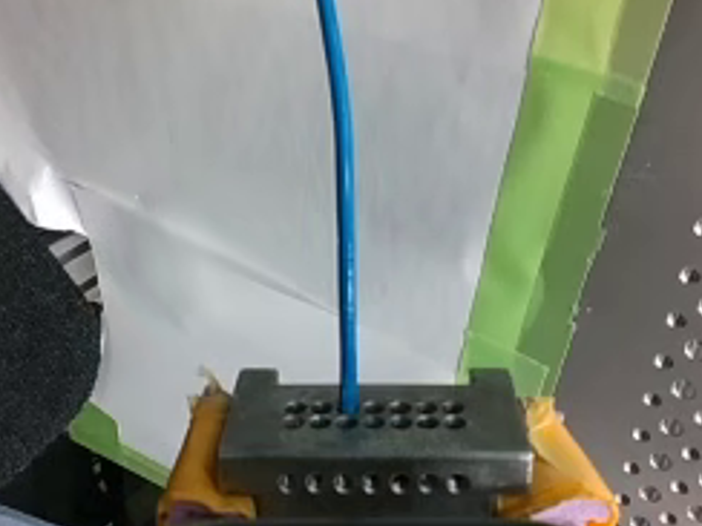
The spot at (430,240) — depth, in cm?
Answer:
36.6 cm
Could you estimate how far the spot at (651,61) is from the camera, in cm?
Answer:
27.9 cm
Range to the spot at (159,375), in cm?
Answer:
55.2 cm
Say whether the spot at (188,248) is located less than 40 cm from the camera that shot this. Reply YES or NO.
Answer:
NO
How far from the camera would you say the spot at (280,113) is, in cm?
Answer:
38.8 cm
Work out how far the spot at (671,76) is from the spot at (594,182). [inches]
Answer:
1.8 in
